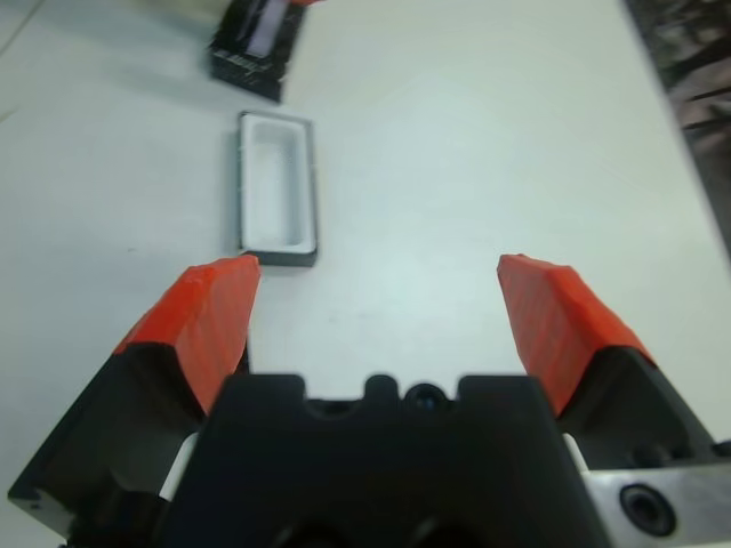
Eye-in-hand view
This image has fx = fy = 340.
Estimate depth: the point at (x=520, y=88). 39.0cm
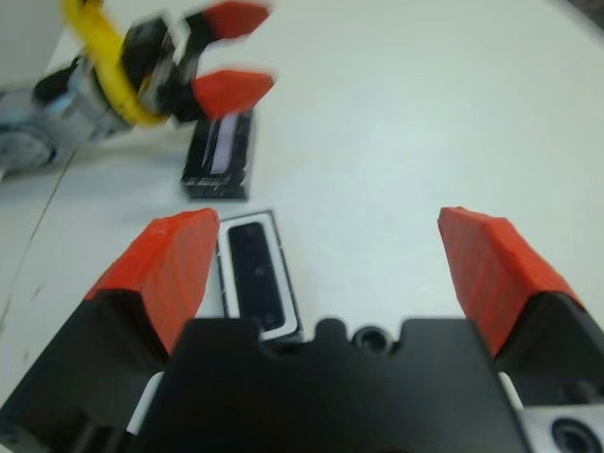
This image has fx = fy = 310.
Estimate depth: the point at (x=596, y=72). 45.4cm
